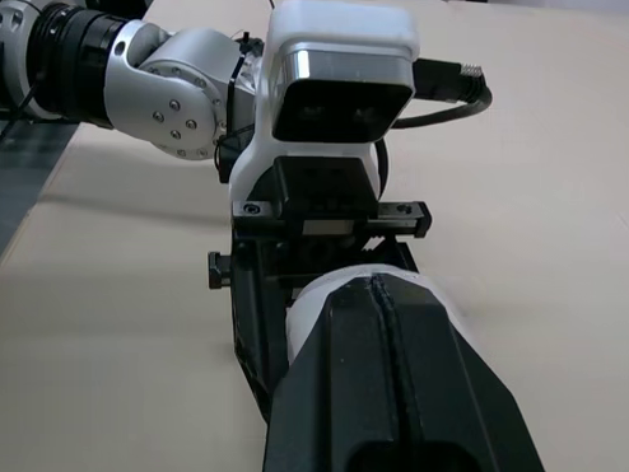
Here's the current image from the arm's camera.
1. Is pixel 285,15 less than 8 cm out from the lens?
No.
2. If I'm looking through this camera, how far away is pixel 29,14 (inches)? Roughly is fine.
10 in.
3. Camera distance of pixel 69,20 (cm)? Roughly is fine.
26 cm.
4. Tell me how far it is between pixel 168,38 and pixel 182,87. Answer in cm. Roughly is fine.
5 cm.
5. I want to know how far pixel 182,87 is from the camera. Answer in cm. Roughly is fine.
25 cm.
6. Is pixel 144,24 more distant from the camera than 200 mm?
Yes.
